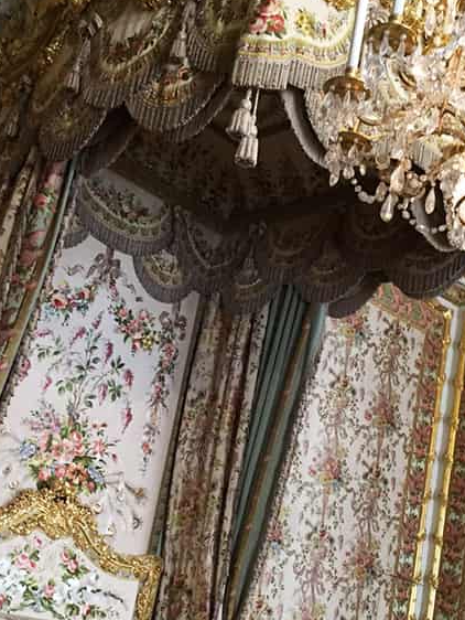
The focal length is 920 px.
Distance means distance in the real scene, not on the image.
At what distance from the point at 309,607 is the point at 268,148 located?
8.16 ft

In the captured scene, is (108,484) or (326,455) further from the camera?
(326,455)

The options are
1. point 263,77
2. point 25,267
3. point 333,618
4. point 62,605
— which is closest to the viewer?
point 263,77

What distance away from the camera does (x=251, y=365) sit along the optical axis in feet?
13.3

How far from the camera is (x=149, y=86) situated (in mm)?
2741

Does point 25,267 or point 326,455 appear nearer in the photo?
point 25,267

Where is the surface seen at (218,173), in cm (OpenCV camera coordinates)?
(-6, -57, 391)

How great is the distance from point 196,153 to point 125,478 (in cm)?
140

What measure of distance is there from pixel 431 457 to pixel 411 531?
46cm

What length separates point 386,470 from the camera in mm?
5323

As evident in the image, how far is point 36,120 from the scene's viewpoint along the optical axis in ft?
10.2

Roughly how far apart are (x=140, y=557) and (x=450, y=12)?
2.45 meters

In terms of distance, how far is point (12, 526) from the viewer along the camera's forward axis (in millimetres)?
3497

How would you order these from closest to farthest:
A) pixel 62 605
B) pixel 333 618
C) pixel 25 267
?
pixel 25 267
pixel 62 605
pixel 333 618

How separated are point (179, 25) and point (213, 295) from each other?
5.47ft

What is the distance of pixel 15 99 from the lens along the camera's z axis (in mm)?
3363

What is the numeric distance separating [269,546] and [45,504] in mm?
1296

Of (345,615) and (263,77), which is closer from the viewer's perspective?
(263,77)

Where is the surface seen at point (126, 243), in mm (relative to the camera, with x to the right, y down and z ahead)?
(-439, -274, 3815)

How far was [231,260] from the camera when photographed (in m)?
4.08

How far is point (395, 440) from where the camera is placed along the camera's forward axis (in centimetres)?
540

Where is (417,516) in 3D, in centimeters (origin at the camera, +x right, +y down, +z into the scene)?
(109, 122, 546)

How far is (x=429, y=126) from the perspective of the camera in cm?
274
